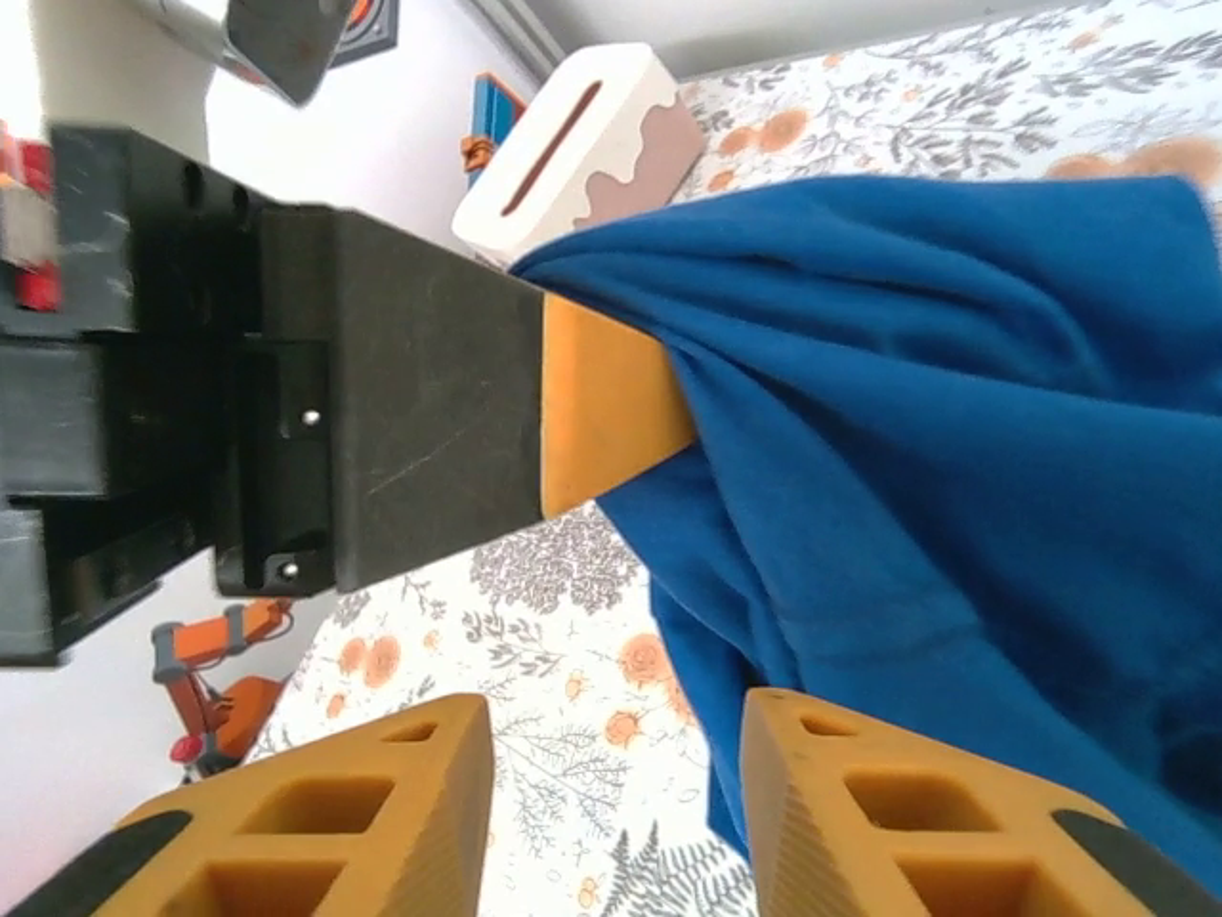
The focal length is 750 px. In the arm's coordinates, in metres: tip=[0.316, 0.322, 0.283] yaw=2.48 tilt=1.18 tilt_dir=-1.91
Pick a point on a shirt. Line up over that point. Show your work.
Shirt: pixel (955, 421)
Spot straight below the gripper: (1061, 891)
Gap right in the image ≈ 0.042 m, ignoring height (the point only appears left of the landing spot because of the viewpoint)
Gap up in the image ≈ 0.058 m
Image right, in the arm's axes = (cos(yaw), sin(yaw)) = (cos(2.48), sin(2.48)) = (-0.789, 0.614)
Image up, in the arm's axes = (-sin(yaw), cos(yaw)) = (-0.614, -0.789)
Move = gap right × image right + gap up × image up = 0.042 × (-0.789, 0.614) + 0.058 × (-0.614, -0.789) = (-0.069, -0.020) m
Target = tip + move = (0.316, 0.322) + (-0.069, -0.020) = (0.247, 0.302) m
Distance to move = √((-0.069)² + (-0.020)²) = 0.072 m
Lined up before moving (within 0.02 m)? 0.072 ≥ 0.02, so no
